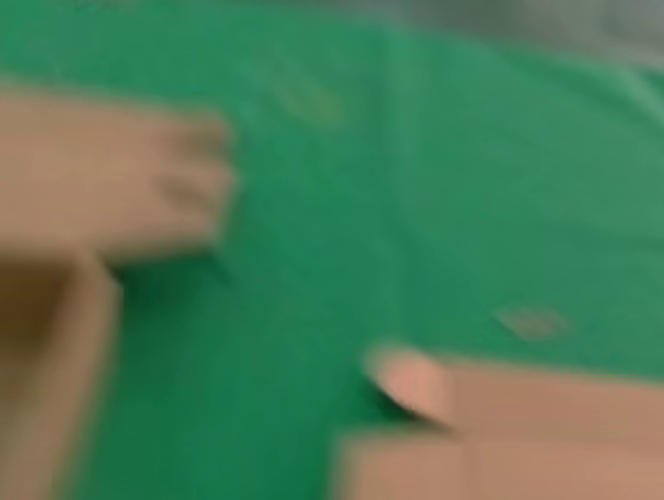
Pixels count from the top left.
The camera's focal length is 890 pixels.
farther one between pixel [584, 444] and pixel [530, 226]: pixel [530, 226]
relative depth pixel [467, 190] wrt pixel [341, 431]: 164 mm
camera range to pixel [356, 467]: 357 mm
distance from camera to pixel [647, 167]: 630 mm
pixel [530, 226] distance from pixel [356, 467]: 248 mm
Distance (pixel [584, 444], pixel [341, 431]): 112 mm
